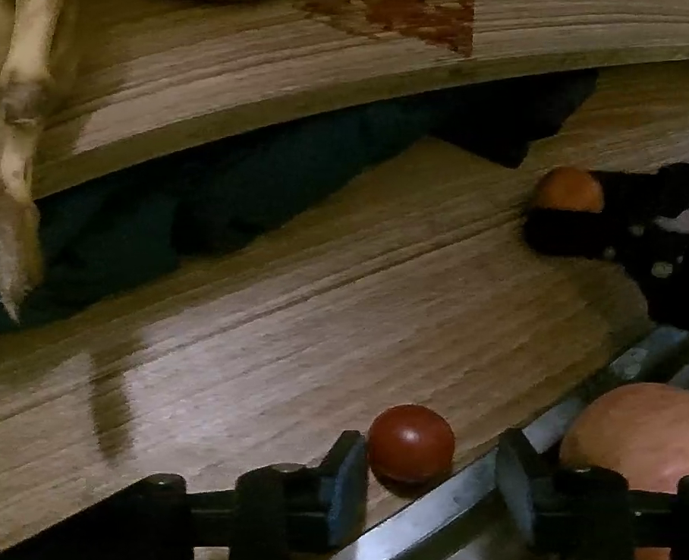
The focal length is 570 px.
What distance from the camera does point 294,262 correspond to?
0.650 feet

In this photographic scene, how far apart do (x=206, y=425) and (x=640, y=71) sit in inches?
12.55

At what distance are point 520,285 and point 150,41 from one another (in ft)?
0.511

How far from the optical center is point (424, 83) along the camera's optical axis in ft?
0.564

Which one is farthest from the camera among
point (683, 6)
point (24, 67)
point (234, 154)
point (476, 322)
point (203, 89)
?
point (683, 6)

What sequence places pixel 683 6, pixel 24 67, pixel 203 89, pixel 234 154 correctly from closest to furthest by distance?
pixel 24 67 < pixel 203 89 < pixel 234 154 < pixel 683 6

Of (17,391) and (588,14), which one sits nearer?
(17,391)

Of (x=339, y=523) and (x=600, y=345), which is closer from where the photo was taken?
(x=339, y=523)

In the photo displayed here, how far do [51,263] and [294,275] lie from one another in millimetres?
82

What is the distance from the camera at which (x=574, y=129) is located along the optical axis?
0.860 feet

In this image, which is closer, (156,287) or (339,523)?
(339,523)

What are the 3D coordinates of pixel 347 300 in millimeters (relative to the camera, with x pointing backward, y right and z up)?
(-195, 1, -7)

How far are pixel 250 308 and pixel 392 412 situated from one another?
0.196 ft

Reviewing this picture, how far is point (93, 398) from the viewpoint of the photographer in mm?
163

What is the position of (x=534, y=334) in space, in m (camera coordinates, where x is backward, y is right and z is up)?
(-0.200, 0.069, -0.020)

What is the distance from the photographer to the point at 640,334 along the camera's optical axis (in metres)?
0.207

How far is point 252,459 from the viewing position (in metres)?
0.163

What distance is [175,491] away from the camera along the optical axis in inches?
3.91

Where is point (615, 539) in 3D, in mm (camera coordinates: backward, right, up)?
(-71, 39, -38)

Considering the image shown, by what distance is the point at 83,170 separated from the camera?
0.134 meters

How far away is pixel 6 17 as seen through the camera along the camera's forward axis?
112mm

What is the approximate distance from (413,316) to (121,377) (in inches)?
3.94

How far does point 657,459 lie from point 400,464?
0.070 meters
